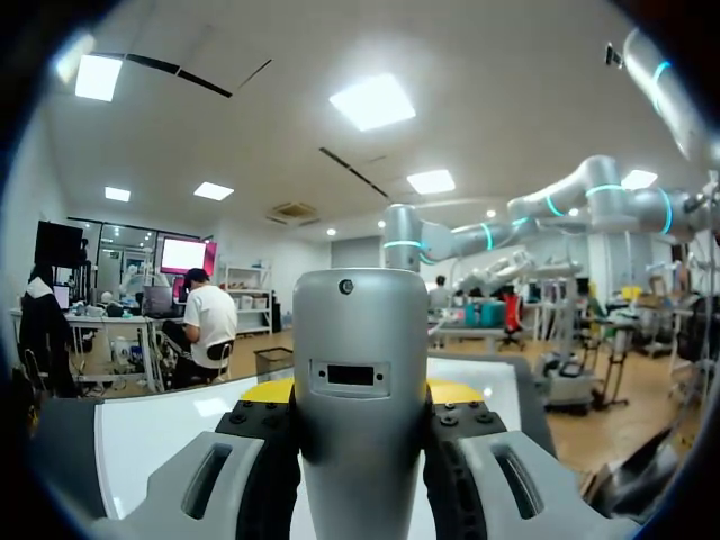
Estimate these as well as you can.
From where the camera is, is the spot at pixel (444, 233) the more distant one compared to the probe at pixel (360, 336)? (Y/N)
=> Y
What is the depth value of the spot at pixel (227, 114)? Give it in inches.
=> I'd estimate 63.1 in.
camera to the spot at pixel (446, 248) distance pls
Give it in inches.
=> That's 24.9 in.
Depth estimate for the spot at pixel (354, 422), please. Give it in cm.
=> Close to 6.9 cm.
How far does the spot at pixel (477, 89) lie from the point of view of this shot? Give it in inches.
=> The depth is 54.0 in.
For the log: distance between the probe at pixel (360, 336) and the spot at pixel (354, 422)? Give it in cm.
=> My estimate is 3.0 cm.
